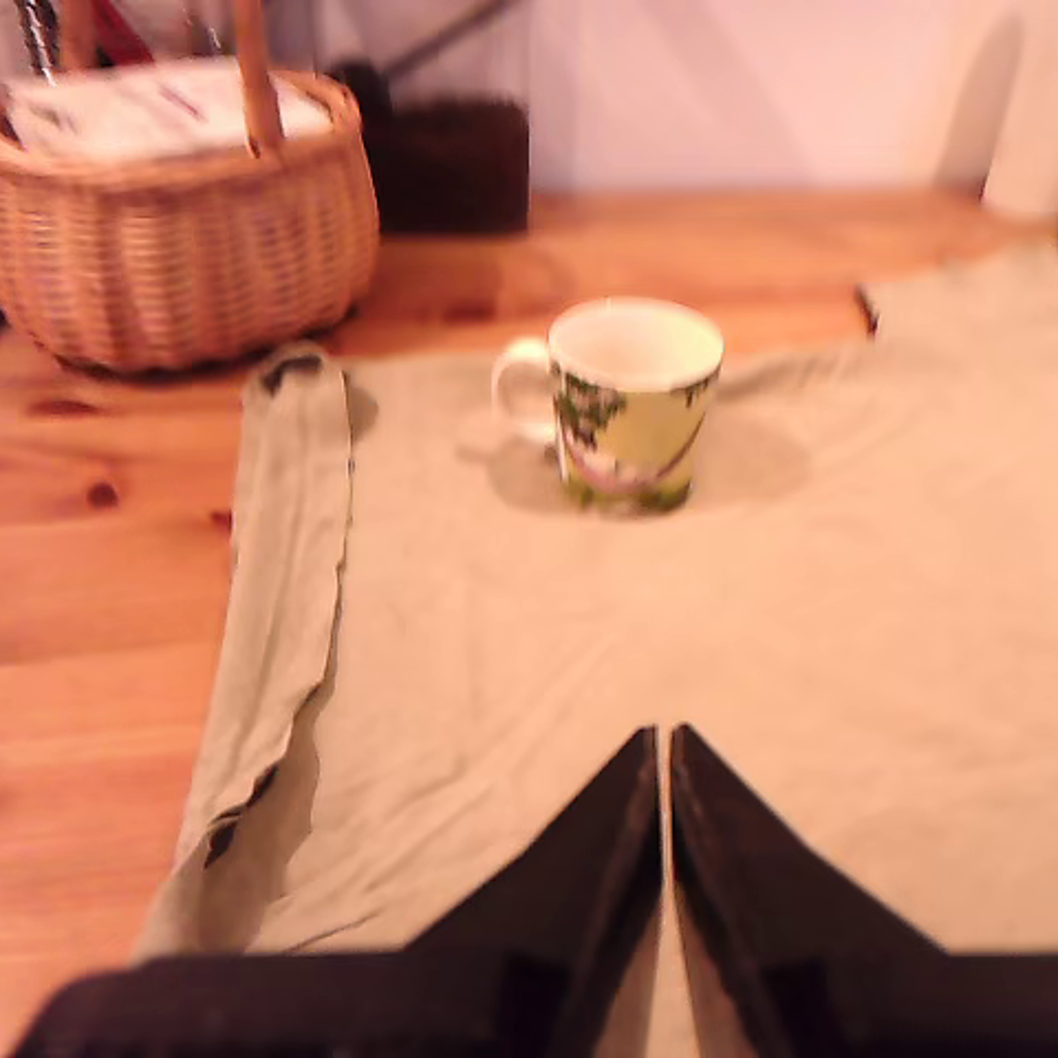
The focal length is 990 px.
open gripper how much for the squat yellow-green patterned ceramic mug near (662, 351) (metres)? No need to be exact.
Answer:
0.11 metres
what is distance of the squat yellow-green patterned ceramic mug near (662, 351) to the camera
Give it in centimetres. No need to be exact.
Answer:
50 centimetres
